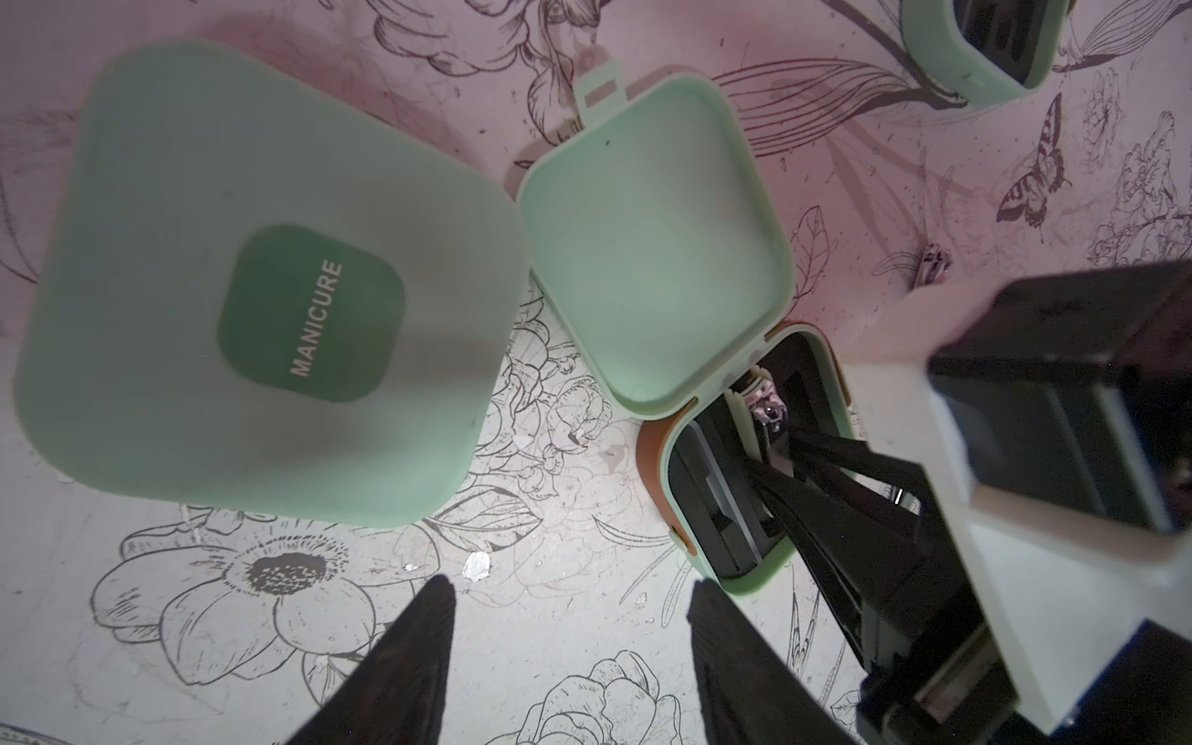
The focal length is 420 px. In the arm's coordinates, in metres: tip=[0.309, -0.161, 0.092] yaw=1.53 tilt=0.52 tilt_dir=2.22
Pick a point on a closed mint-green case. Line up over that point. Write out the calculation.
Closed mint-green case: pixel (277, 290)
Going straight down, the gripper lands at: (495, 472)
Gap right in the picture ~ -0.061 m
Gap up in the picture ~ 0.067 m
Picture right, in the arm's axes = (cos(yaw), sin(yaw)) = (cos(1.53), sin(1.53)) = (0.041, 0.999)
Picture up, in the arm's axes = (-sin(yaw), cos(yaw)) = (-0.999, 0.041)
Move = gap right * picture right + gap up * picture up = -0.061 * (0.041, 0.999) + 0.067 * (-0.999, 0.041) = (-0.069, -0.058) m
Goal = tip + move = (0.309, -0.161) + (-0.069, -0.058) = (0.240, -0.219) m
Length of the move = sqrt((-0.069)**2 + (-0.058)**2) = 0.090 m
Lined up already (within 0.02 m)? 0.090 >= 0.02, so no
